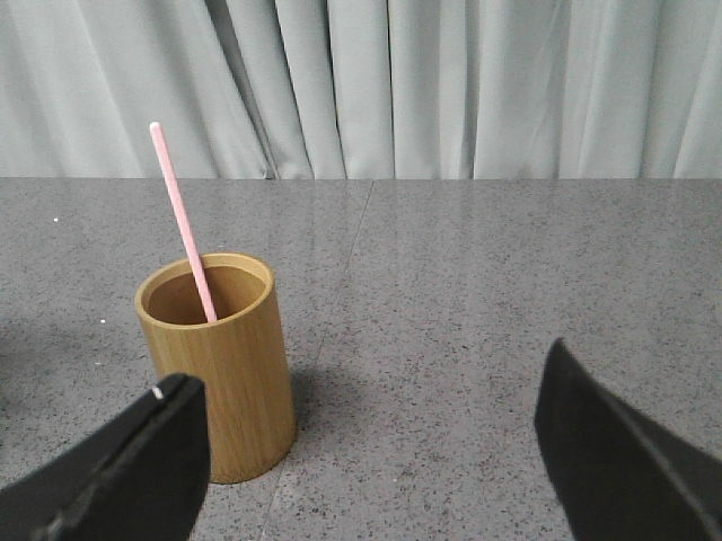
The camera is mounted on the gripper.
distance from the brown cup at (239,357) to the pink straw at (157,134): 15 cm
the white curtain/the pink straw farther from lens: the white curtain
